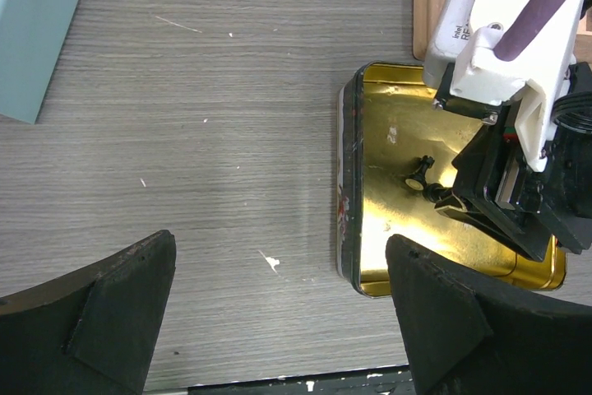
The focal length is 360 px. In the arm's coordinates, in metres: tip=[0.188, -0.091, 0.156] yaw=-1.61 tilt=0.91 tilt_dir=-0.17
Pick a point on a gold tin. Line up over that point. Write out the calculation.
Gold tin: at (393, 129)
Spot straight below the gripper: (253, 225)
Error right in the picture ≈ 0.119 m
Error up in the picture ≈ 0.082 m
Picture right, in the arm's axes = (cos(yaw), sin(yaw)) = (cos(-1.61), sin(-1.61)) = (-0.039, -0.999)
Picture up, in the arm's axes = (-sin(yaw), cos(yaw)) = (0.999, -0.039)
Move = error right * picture right + error up * picture up = 0.119 * (-0.039, -0.999) + 0.082 * (0.999, -0.039) = (0.077, -0.122) m
Goal = tip + move = (0.188, -0.091) + (0.077, -0.122) = (0.265, -0.213) m
Distance to move = sqrt(0.077^2 + (-0.122)^2) = 0.144 m
Lined up to begin with (within 0.02 m)? 0.144 >= 0.02, so no
